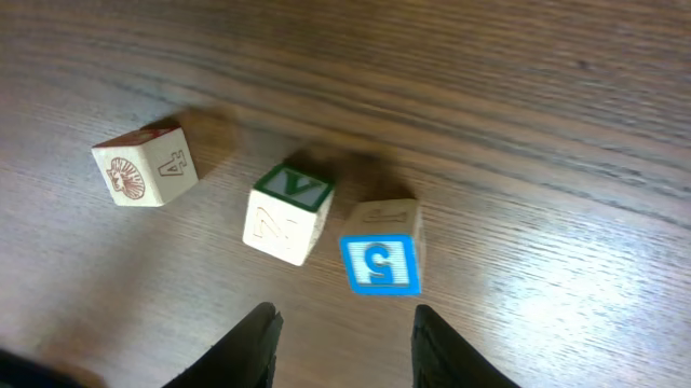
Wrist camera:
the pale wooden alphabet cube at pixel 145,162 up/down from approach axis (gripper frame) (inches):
up by 0.8
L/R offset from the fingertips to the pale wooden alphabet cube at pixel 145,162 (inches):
left by 3.5
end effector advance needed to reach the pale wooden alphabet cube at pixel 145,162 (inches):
2.9
